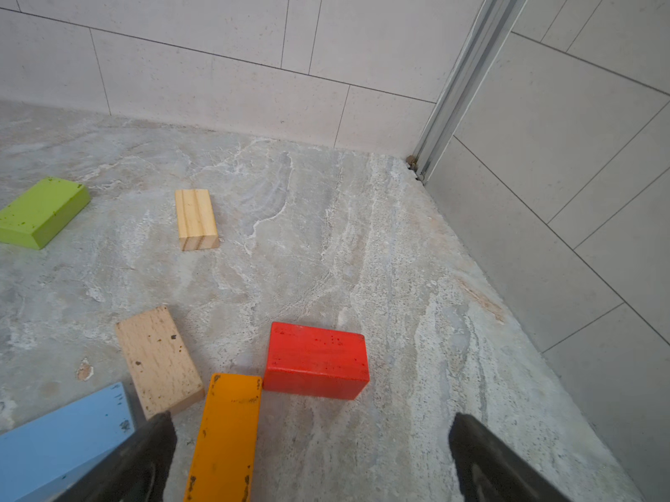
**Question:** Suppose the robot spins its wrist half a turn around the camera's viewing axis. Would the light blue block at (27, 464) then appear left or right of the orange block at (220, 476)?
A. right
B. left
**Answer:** A. right

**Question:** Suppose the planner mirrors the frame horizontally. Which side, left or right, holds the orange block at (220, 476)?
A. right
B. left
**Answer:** A. right

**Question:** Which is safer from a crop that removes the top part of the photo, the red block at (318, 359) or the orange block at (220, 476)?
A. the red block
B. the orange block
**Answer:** B. the orange block

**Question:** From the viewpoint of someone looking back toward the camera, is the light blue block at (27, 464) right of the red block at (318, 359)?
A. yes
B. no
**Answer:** A. yes

